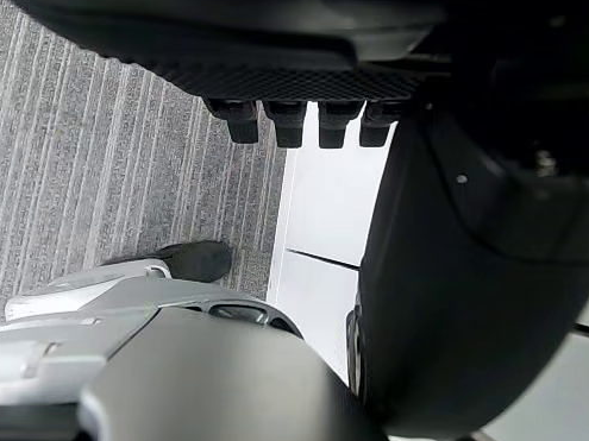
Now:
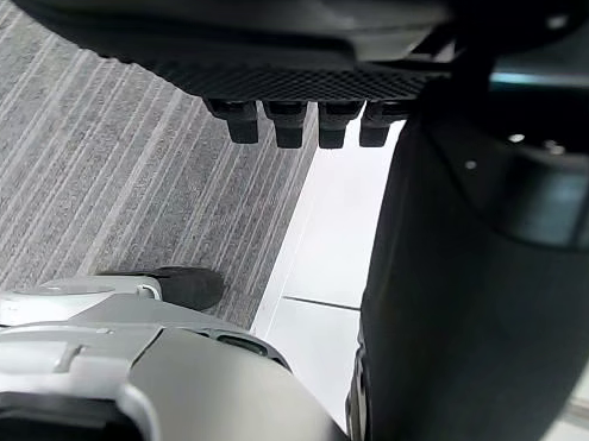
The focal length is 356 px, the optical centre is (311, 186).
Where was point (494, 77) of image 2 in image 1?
moved
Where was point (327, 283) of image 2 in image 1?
[313, 234]
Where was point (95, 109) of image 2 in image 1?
[48, 99]
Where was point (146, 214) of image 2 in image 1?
[133, 195]
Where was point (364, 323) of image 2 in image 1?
on the gripper
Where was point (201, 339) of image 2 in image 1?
on the gripper
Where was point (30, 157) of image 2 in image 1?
[1, 165]
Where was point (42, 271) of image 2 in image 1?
[50, 272]
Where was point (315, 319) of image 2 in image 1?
[309, 272]
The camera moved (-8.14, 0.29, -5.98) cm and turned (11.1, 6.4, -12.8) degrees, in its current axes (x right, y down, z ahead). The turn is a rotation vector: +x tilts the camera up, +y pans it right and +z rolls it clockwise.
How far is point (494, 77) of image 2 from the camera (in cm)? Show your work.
Match in image 1: it moved, so can't triangulate
Depth ≈ 5.1 cm
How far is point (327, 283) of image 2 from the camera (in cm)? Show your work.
Match in image 1: (313, 234)
Lens distortion: small
Corrected for the turn = (313, 234) rotated by (-11.1, -6.4, 12.8) degrees = (253, 302)
Disparity in x = 253 − 327 = -74 px
Pixels from centre = 253 − 311 = -58 px
Depth = (focal length × move right − pixels from centre × move ahead) / disparity = (356 × (-8.14) − (-58) × (-5.98)) / (-74) = (-2897.84 − 346.84) / (-74) = -3244.68 / (-74) = 43.8 cm
